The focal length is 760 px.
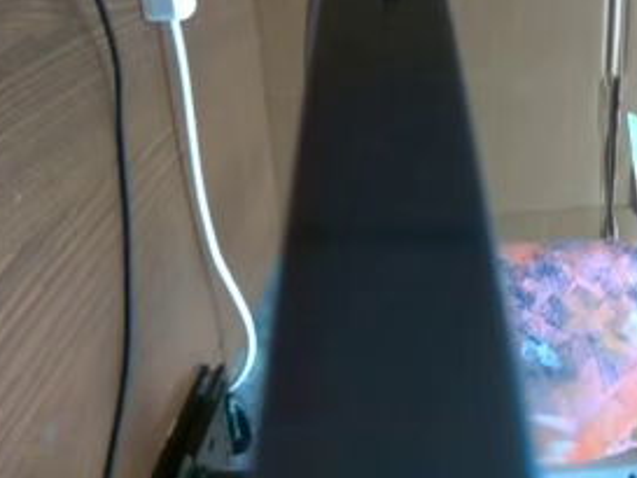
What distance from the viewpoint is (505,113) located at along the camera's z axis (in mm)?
941

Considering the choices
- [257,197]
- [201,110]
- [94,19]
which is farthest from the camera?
[257,197]

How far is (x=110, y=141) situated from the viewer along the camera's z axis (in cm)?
47.7

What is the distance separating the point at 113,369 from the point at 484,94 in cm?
62.7

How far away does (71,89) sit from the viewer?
42.6cm

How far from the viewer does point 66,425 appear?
0.407 m

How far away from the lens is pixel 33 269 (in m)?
0.380

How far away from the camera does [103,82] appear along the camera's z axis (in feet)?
1.538

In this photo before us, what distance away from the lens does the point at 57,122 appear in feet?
1.344

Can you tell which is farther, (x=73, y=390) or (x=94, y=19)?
(x=94, y=19)

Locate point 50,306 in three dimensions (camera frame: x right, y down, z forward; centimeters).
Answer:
(-13.4, 3.4, 39.4)

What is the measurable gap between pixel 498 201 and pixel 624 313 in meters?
0.252

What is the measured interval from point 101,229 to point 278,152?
0.550 meters

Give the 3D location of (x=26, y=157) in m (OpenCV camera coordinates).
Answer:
(-0.140, -0.040, 0.376)

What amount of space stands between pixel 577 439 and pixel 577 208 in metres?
0.380

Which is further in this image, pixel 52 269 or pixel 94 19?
pixel 94 19

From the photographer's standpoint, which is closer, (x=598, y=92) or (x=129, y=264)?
(x=129, y=264)

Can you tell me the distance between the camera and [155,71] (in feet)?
1.822

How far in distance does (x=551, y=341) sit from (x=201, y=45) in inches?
26.33

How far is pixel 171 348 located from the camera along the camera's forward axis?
1.867 ft

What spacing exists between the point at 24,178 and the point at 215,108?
14.22 inches

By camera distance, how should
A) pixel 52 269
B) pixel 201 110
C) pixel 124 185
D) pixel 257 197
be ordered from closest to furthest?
pixel 52 269 < pixel 124 185 < pixel 201 110 < pixel 257 197

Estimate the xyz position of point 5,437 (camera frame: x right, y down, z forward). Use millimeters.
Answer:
(-138, 88, 350)
